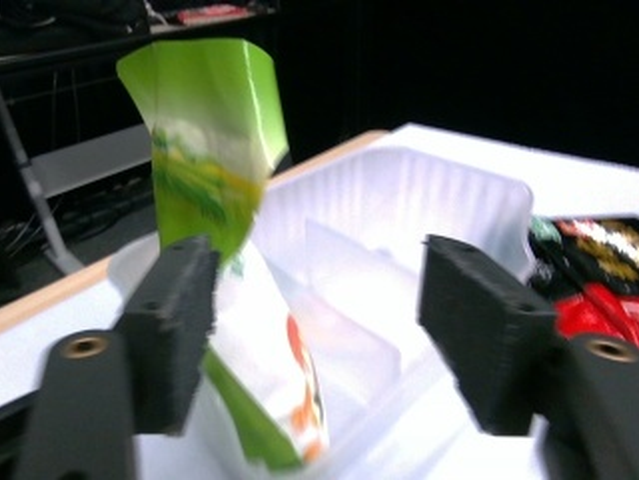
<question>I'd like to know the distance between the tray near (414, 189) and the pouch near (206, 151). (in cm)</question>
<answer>21.5cm</answer>
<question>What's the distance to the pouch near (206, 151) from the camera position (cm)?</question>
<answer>16.2cm</answer>
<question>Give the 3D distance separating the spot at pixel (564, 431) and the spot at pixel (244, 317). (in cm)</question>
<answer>14.0cm</answer>
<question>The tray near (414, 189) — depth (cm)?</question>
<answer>34.3cm</answer>
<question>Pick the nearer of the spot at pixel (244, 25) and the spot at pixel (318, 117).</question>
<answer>The spot at pixel (244, 25)</answer>
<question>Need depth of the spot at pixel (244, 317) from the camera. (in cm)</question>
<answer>18.9cm</answer>
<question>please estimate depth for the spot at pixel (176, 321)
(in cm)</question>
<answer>7.2cm</answer>
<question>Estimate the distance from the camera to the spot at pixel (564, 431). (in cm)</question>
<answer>6.9cm</answer>
